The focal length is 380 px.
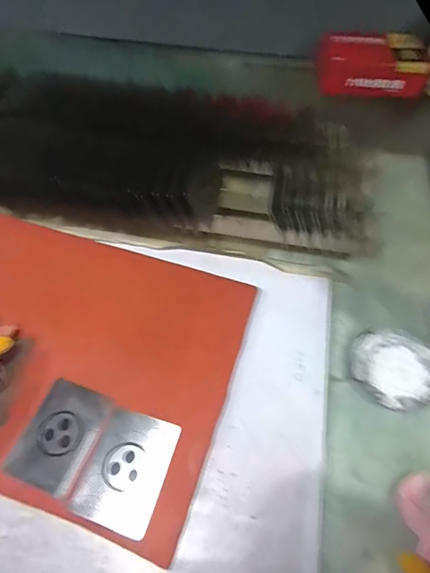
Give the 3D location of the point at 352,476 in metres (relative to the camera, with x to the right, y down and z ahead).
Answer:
(0.120, 0.165, 0.328)

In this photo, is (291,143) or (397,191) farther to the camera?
(397,191)

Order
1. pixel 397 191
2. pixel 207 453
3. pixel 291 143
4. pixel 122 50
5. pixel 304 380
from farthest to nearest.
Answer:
pixel 122 50, pixel 397 191, pixel 291 143, pixel 304 380, pixel 207 453

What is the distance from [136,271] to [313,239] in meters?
0.201

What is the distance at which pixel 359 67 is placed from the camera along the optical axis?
59.9 centimetres

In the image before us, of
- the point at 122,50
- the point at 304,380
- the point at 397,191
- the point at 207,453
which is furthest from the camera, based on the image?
the point at 122,50

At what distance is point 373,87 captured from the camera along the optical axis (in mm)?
619

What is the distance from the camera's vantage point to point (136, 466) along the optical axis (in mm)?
318

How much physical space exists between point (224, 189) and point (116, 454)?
29.6 centimetres

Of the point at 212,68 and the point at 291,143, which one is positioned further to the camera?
the point at 212,68

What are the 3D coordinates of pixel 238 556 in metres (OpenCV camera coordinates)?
(0.018, 0.211, 0.292)

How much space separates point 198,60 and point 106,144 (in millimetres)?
454

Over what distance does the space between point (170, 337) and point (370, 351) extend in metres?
0.205

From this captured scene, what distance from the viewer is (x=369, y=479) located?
327 mm

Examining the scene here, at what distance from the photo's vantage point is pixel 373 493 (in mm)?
320

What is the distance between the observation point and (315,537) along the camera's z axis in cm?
29.5

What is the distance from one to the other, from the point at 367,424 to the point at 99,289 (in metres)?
0.307

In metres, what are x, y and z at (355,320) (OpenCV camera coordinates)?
(0.150, 0.037, 0.404)

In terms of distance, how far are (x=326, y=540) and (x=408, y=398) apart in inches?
5.77

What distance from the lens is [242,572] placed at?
11.27 inches

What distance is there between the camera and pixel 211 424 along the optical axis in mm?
346

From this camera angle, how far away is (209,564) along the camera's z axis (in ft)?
0.949
